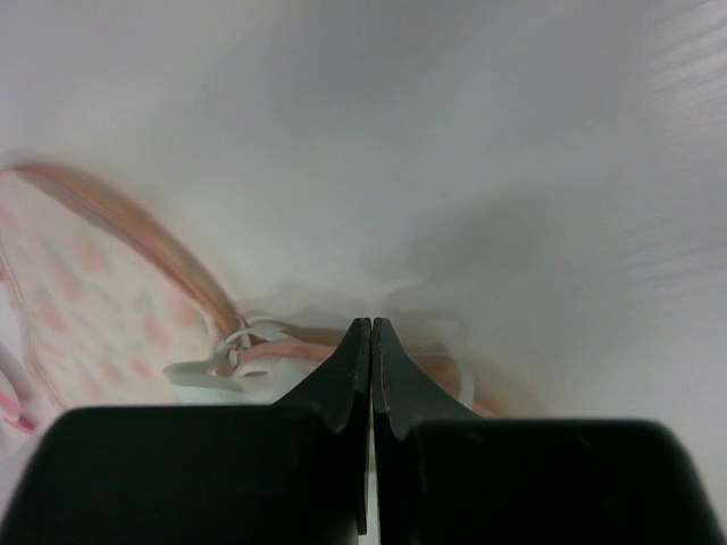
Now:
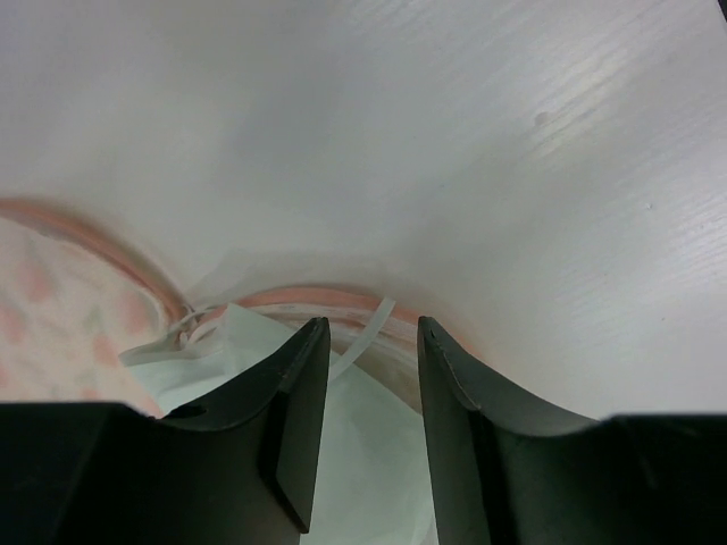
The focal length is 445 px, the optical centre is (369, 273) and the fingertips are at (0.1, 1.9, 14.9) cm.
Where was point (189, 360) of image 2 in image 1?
[236, 392]
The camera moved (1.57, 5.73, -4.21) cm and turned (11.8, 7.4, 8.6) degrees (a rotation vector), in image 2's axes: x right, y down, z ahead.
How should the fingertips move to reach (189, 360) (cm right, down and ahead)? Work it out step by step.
In image 1: (236, 392)
Lens distortion: small
Without the rotation = (236, 392) rotated by (-11.8, -7.4, -8.6) degrees = (185, 533)
Shift in y = 533 - 360 = 173 px
Pixels from centre = 533 - 273 = 260 px
Depth = (focal length × move down - pixels from centre × move ahead) / shift = (445 × 5.73 - 260 × (-4.21)) / 173 = (2549.85 - (-1094.6)) / 173 = 3644.45 / 173 = 21.1 cm
Right of the camera = (x - centre x) × depth / focal length = (189 - 369) × 21.1 / 445 = -8.5 cm
Down from the camera = (y - centre y) × depth / focal length = (360 - 273) × 21.1 / 445 = 4.1 cm
From the fingertips = (right, down, depth) - fingertips = (-8.5, 4.1, 21.1) - (0.1, 1.9, 14.9) = (-8.6, 2.2, 6.2) cm
If I closed now, would that point be between the fingertips? no
